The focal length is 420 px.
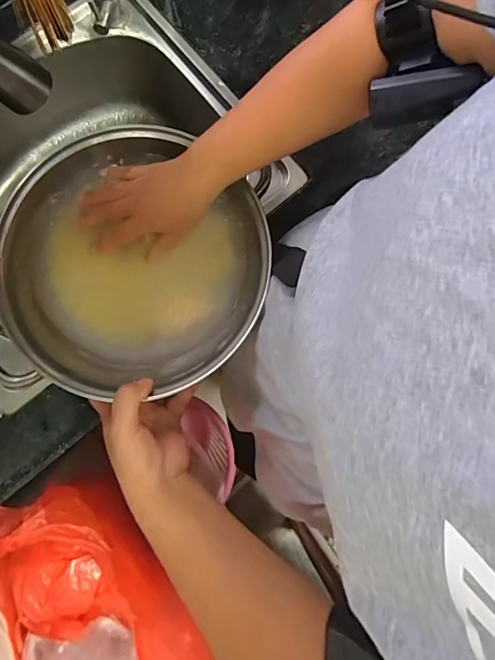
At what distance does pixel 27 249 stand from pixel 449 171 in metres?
0.40

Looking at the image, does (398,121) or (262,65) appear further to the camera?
(262,65)

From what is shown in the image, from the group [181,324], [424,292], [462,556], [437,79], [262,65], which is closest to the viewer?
[462,556]

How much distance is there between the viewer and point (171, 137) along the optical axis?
412mm

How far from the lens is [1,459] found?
1.540ft

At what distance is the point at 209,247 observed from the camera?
18.00 inches

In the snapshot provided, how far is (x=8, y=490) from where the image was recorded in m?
0.47

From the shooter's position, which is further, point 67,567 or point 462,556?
point 67,567

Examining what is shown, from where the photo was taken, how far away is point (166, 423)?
0.43 meters

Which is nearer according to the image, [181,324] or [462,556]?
[462,556]

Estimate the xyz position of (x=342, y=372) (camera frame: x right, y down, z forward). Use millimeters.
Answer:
(45, 16, 236)

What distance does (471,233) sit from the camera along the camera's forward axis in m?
0.20

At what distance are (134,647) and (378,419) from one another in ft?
1.44

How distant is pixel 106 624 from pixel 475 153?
0.56 m

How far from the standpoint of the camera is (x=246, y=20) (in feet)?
1.69

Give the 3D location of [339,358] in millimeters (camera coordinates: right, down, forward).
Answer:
(45, 10, 242)

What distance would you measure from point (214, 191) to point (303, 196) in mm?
170

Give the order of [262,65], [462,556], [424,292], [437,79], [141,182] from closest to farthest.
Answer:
[462,556] → [424,292] → [437,79] → [141,182] → [262,65]

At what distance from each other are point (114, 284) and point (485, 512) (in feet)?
1.21

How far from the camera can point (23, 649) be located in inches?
21.36

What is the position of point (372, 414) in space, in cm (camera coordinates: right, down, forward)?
(5.2, 3.2, 21.1)

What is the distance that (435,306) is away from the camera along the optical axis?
0.672ft

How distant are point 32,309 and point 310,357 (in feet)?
0.98
